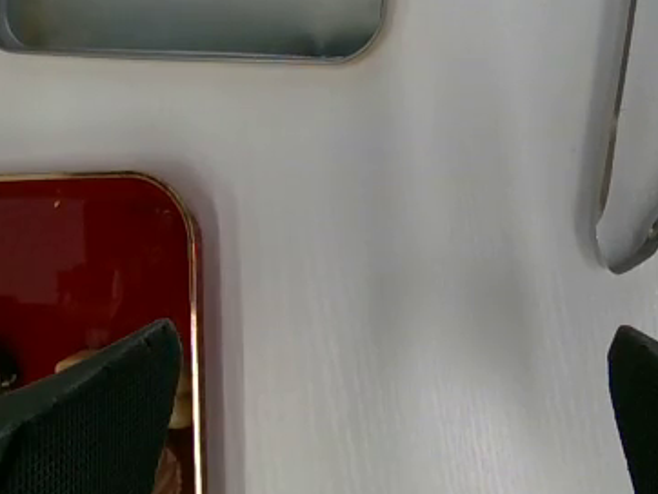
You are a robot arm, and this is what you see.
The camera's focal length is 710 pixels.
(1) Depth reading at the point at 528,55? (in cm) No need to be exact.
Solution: 27 centimetres.
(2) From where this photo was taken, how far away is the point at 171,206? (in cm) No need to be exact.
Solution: 30 centimetres.
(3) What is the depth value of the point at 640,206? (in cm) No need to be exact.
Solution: 26 centimetres.
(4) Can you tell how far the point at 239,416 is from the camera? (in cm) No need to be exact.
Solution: 31 centimetres.
